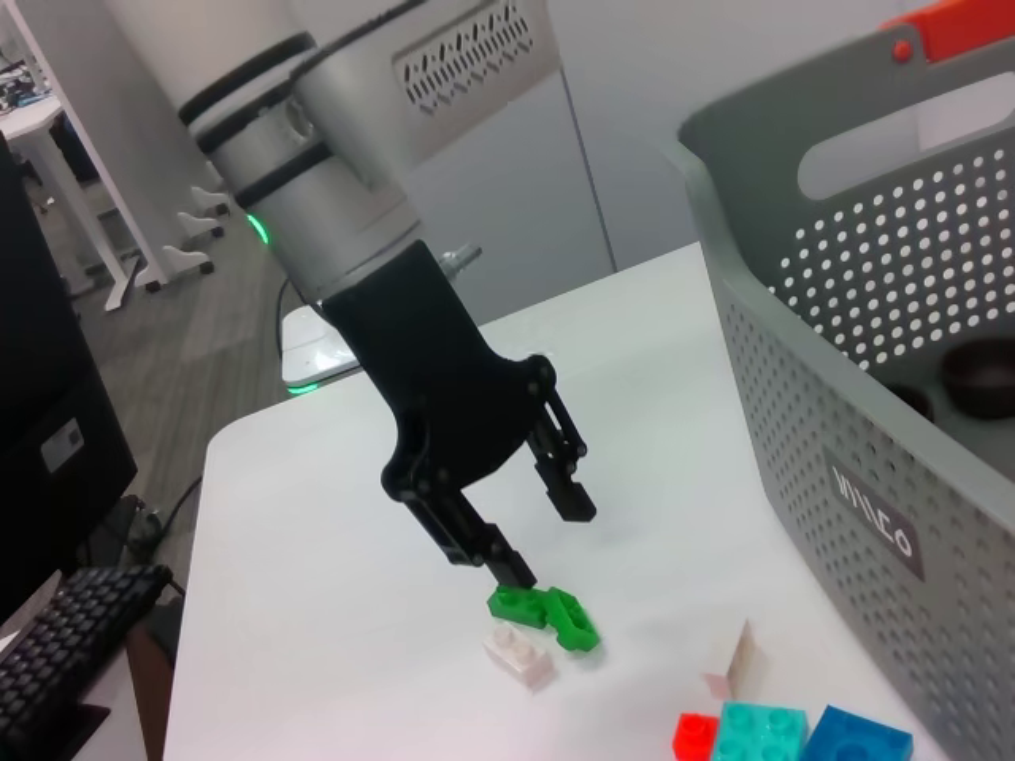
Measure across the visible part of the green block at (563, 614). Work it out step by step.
Actual span ~ 3.3 cm
Opposite edges: (550, 591), (585, 651)
Apparent span = sqrt((585 - 550)**2 + (651 - 591)**2) = 69 px
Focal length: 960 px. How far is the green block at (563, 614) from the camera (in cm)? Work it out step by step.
Depth = focal length * actual span / apparent span = 960 * 3.3 / 69 = 45.9 cm
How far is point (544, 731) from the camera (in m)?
0.405
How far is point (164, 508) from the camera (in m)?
2.052
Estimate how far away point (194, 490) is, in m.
2.092
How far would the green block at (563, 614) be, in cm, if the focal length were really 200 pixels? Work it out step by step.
Depth = focal length * actual span / apparent span = 200 * 3.3 / 69 = 9.6 cm
